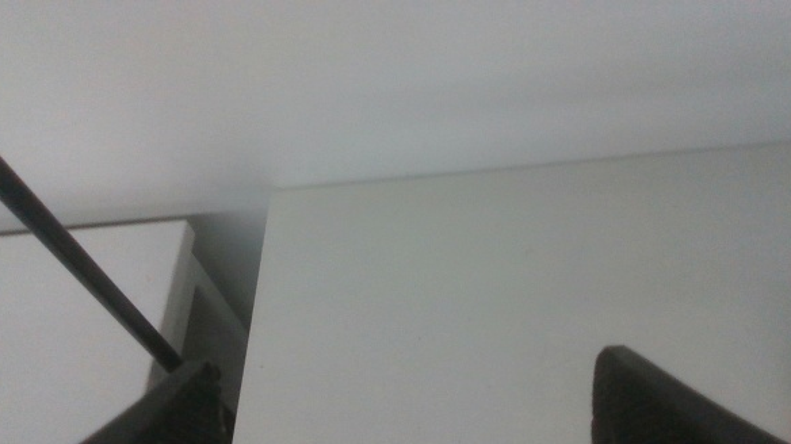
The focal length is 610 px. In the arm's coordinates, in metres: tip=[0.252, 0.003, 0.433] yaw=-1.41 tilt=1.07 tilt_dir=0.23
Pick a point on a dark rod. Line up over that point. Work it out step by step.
Dark rod: pixel (61, 236)
Where the gripper would land: below the image
Offset right in the image ≈ -0.252 m
Offset up in the image ≈ 0.220 m
Image right, in the arm's axes = (cos(yaw), sin(yaw)) = (cos(-1.41), sin(-1.41)) = (0.160, -0.987)
Image up, in the arm's axes = (-sin(yaw), cos(yaw)) = (0.987, 0.160)
Move = offset right × image right + offset up × image up = -0.252 × (0.160, -0.987) + 0.220 × (0.987, 0.160) = (0.177, 0.284) m
New position = tip + move = (0.252, 0.003) + (0.177, 0.284) = (0.429, 0.287) m
Length of the move = √(0.177² + 0.284²) = 0.335 m
Lined up to begin with (within 0.02 m)? 0.335 ≥ 0.02, so no
